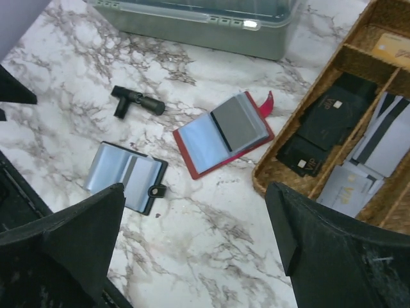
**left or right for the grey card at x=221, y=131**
right

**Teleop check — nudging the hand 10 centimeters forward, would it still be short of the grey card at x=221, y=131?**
yes

